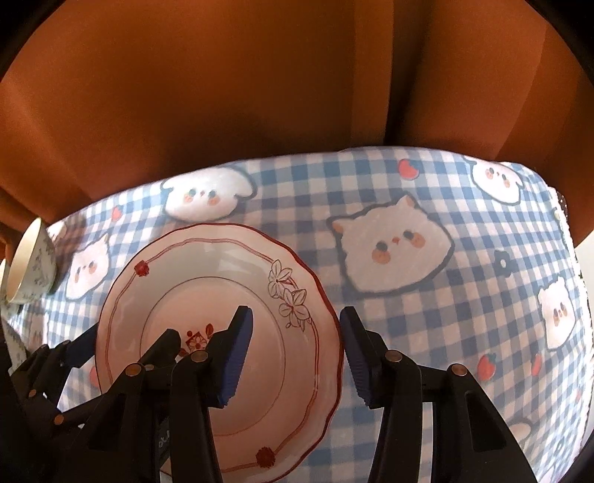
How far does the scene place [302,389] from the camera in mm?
108

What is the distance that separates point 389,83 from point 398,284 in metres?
0.17

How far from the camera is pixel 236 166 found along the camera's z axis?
21.4cm

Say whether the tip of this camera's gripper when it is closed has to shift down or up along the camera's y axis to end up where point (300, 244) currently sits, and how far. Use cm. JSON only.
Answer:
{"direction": "up", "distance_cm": 4.5}

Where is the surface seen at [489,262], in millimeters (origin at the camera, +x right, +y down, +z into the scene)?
(178, 7, 153)

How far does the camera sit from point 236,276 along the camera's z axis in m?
0.15

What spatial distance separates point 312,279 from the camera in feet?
0.41

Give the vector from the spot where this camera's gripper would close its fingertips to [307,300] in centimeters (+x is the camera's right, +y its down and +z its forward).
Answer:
(0.5, -1.2, -0.5)

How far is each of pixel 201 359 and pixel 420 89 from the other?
0.27m

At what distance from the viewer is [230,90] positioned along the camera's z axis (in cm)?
15.2

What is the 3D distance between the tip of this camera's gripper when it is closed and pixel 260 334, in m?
0.03

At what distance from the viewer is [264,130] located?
7.66 inches

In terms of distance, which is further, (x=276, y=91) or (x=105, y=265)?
(x=105, y=265)

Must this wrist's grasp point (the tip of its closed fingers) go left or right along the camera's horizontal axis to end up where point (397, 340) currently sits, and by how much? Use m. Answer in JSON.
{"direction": "right", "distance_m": 0.069}

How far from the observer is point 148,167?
8.48 inches

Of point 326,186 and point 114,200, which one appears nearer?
point 326,186

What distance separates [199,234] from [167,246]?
0.091 ft

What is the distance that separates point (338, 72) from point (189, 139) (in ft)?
0.51

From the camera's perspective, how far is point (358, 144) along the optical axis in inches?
8.24

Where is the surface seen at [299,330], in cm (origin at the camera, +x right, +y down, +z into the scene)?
(0.2, 4.3, 12.4)

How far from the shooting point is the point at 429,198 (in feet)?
0.62

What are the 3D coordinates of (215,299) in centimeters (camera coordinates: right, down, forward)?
(-5.6, 3.2, 15.2)

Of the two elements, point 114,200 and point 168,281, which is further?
point 114,200

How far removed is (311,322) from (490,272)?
17.1 cm

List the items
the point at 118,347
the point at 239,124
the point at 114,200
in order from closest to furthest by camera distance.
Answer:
1. the point at 118,347
2. the point at 239,124
3. the point at 114,200

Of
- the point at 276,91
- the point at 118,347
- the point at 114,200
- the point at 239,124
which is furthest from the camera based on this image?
the point at 114,200

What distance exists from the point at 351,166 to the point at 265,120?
9.1 cm
